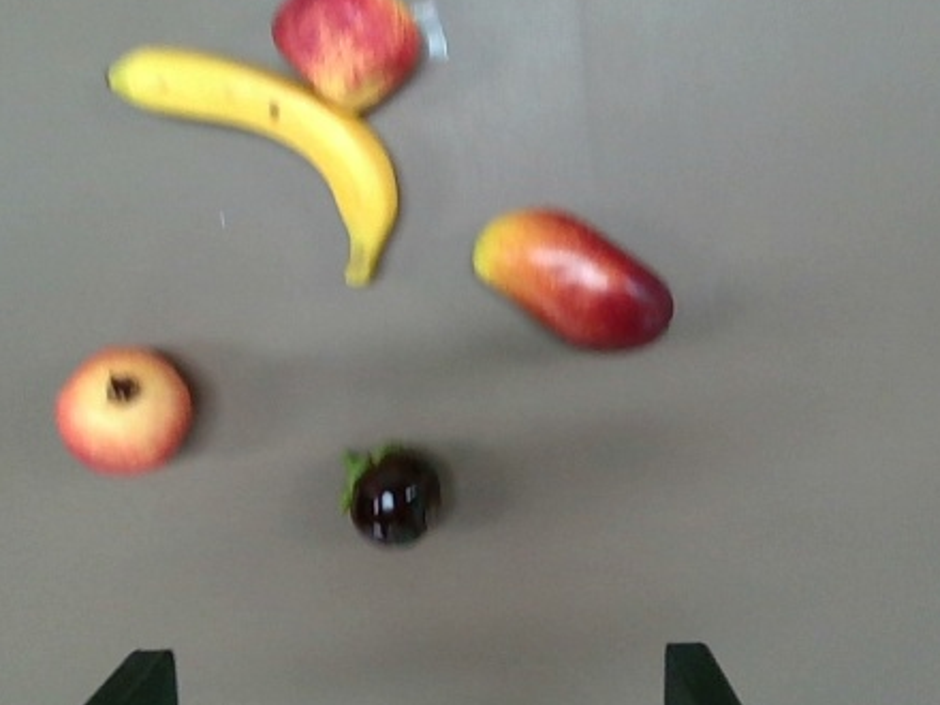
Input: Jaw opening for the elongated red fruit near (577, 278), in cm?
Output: About 6.4 cm
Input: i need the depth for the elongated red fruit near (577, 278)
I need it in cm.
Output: About 46.8 cm
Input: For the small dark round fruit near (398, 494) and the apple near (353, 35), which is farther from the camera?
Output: The small dark round fruit
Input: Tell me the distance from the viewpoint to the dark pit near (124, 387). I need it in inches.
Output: About 18.9 in
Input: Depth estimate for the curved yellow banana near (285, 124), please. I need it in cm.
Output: About 46.8 cm
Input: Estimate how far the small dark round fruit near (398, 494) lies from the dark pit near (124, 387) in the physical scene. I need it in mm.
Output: About 172 mm
